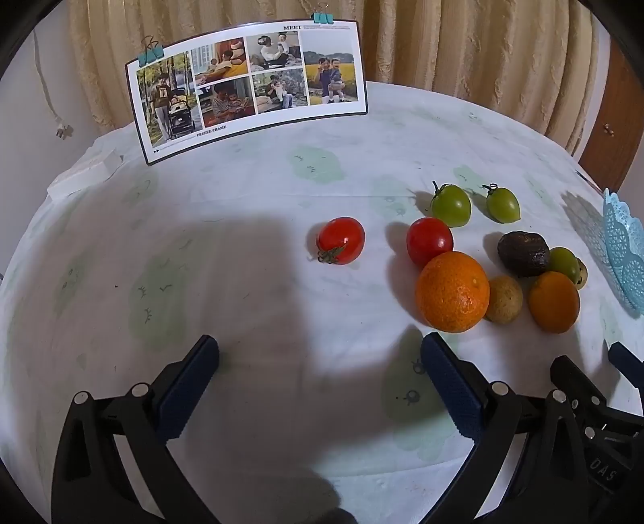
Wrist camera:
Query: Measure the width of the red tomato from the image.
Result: 2.5 centimetres.
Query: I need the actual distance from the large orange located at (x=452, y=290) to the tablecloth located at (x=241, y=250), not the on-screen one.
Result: 11.8 centimetres.
